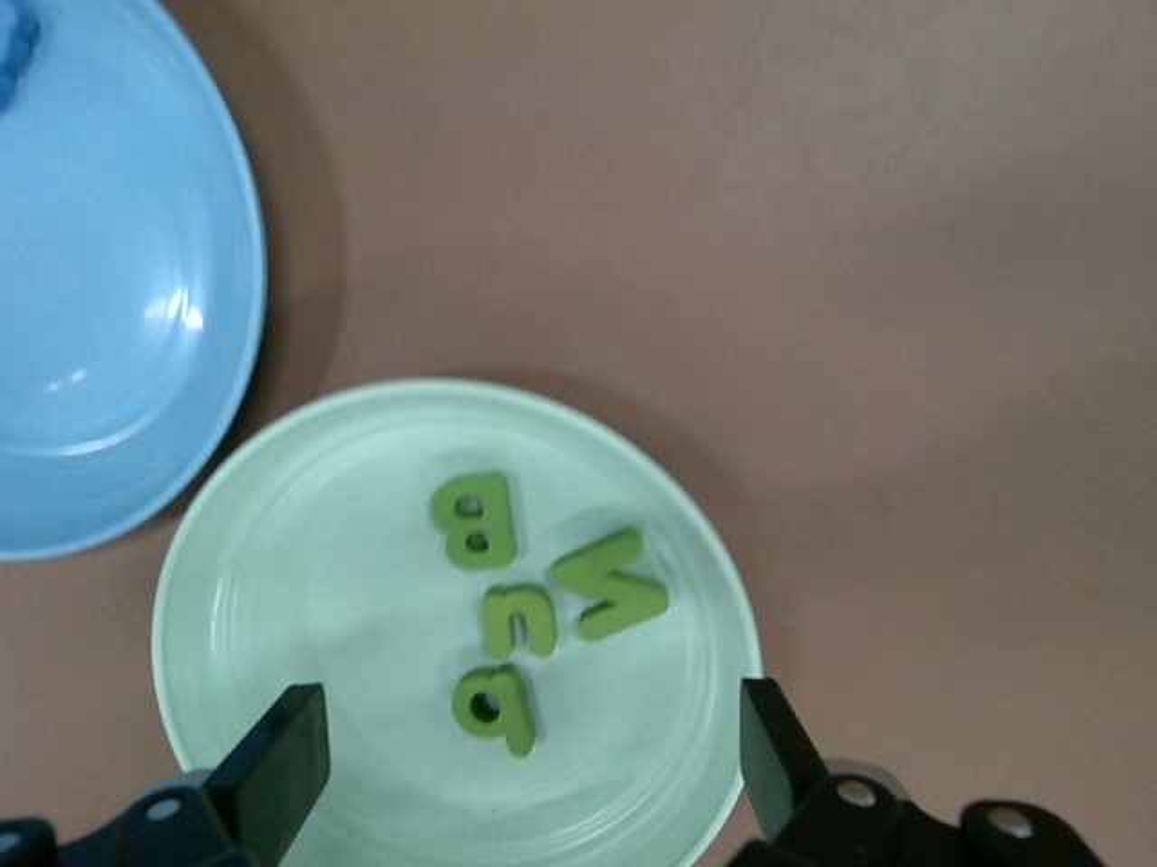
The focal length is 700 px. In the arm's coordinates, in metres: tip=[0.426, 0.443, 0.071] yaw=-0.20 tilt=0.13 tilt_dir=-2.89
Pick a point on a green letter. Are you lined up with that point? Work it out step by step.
Green letter: at (633, 600)
Where the gripper would land: (570, 584)
Error right in the image ≈ 0.020 m
Error up in the image ≈ -0.005 m
Image right, in the arm's axes = (cos(yaw), sin(yaw)) = (cos(-0.20), sin(-0.20)) = (0.980, -0.199)
Image up, in the arm's axes = (-sin(yaw), cos(yaw)) = (0.199, 0.980)
Move = error right × image right + error up × image up = 0.020 × (0.980, -0.199) + (-0.005) × (0.199, 0.980) = (0.019, -0.009) m
Target = tip + move = (0.426, 0.443) + (0.019, -0.009) = (0.445, 0.434) m
Distance to move = √(0.019² + (-0.009)²) = 0.021 m
Lined up (within 0.02 m)? 0.021 ≥ 0.02, so no
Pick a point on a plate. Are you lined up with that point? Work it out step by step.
Plate: at (338, 555)
Where the gripper would land: (570, 584)
Error right in the image ≈ -0.082 m
Error up in the image ≈ 0.005 m
Image right, in the arm's axes = (cos(yaw), sin(yaw)) = (cos(-0.20), sin(-0.20)) = (0.980, -0.199)
Image up, in the arm's axes = (-sin(yaw), cos(yaw)) = (0.199, 0.980)
Move = error right × image right + error up × image up = -0.082 × (0.980, -0.199) + 0.005 × (0.199, 0.980) = (-0.079, 0.021) m
Target = tip + move = (0.426, 0.443) + (-0.079, 0.021) = (0.347, 0.464) m
Distance to move = √((-0.079)² + 0.021²) = 0.082 m
Lined up (within 0.02 m)? 0.082 ≥ 0.02, so no
